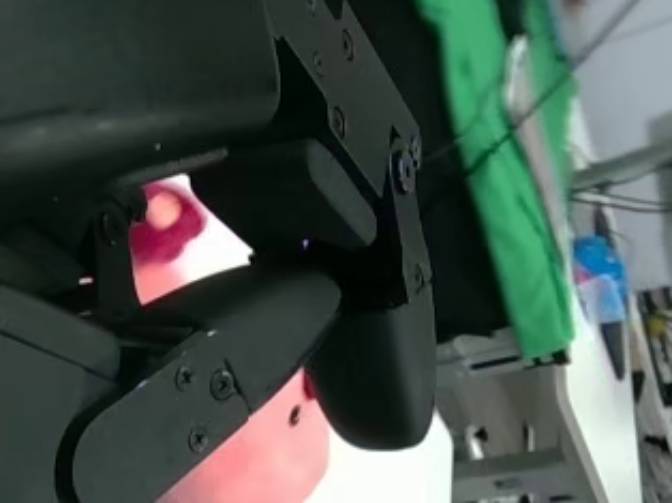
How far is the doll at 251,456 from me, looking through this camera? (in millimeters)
357
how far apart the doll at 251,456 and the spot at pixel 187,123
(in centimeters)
29.5
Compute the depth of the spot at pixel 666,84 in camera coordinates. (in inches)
90.3
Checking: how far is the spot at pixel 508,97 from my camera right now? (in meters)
1.102
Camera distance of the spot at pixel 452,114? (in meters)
0.972
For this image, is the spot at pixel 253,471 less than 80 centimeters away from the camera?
Yes
